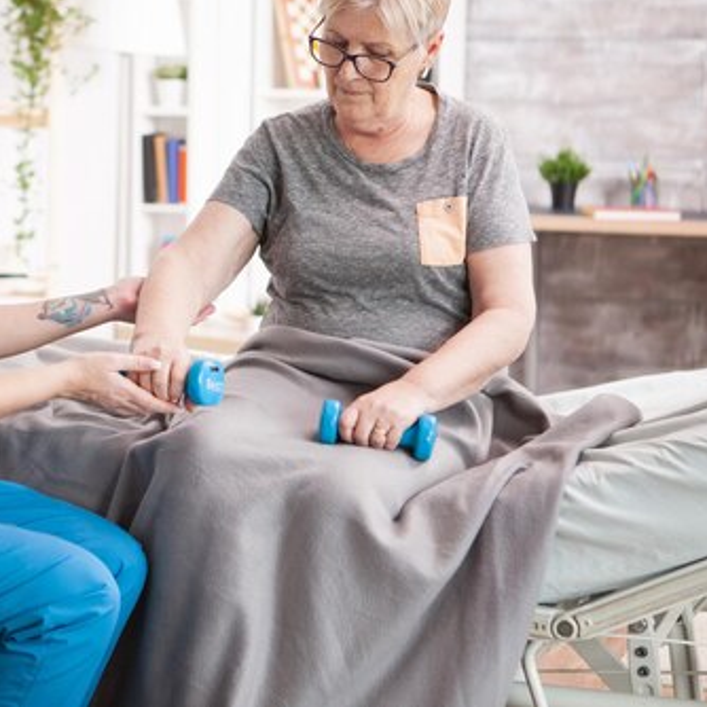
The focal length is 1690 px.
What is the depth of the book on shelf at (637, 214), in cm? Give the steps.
Edge pixels: (582, 213), (681, 216)
Physical span ≈ 30.4 cm
Apparent span = √((681 − 582)² + (216 − 213)²) = 99 px
Depth = focal length × physical span / apparent span = 1690 × 30.4 / 99 = 518.9 cm
